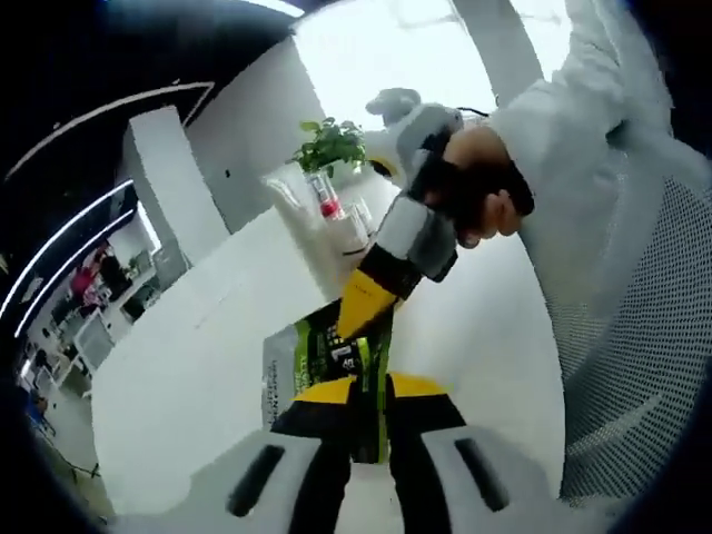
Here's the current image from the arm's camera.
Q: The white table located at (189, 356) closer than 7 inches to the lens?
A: no
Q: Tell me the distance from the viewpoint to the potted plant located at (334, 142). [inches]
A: 35.6 inches
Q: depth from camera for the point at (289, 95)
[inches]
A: 80.2 inches
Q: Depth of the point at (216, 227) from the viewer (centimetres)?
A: 254.1 centimetres
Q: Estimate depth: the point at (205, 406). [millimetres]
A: 208 millimetres
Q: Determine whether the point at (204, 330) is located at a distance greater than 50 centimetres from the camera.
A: no
